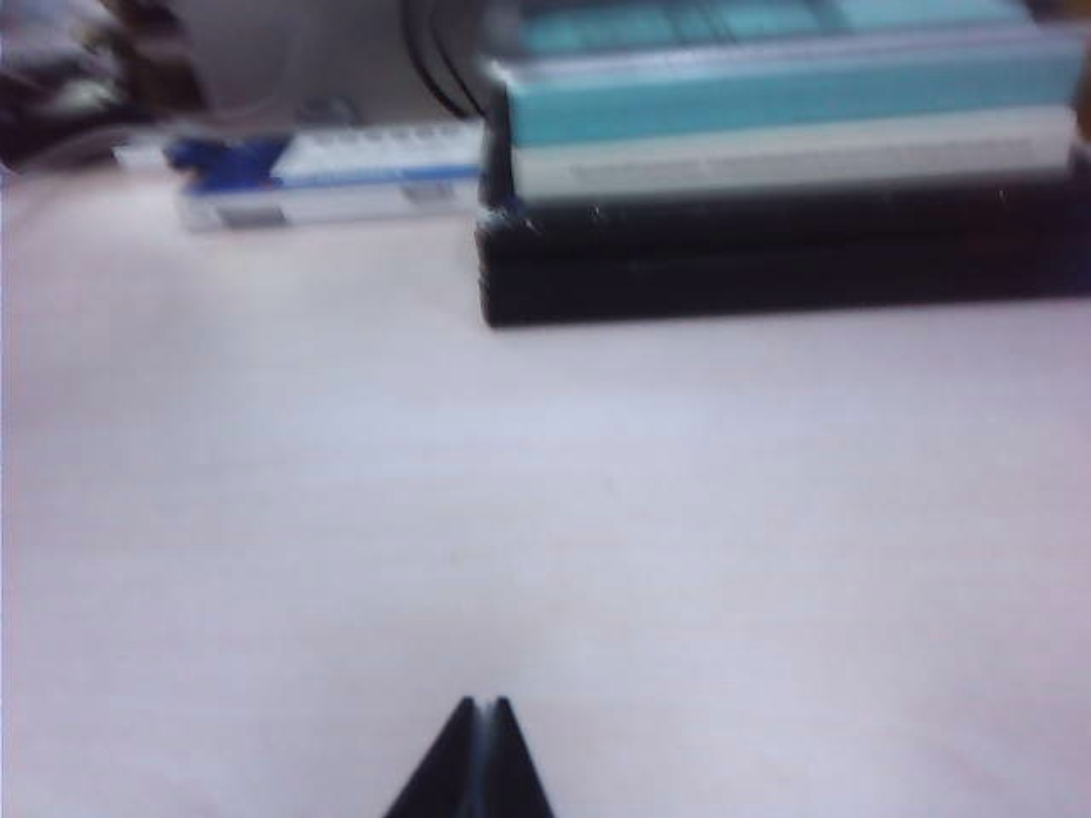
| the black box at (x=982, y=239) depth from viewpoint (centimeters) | 35 |
